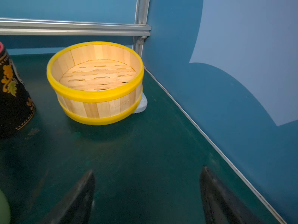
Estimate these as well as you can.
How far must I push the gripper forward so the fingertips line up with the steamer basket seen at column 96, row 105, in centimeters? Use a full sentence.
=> The forward distance from the fingertips along the gripper's axis to the steamer basket seen at column 96, row 105 is 10.8 cm.
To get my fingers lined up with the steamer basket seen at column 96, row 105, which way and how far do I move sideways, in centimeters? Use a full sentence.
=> Lining my fingers up with the steamer basket seen at column 96, row 105 takes a sideways move of 6.8 cm left.
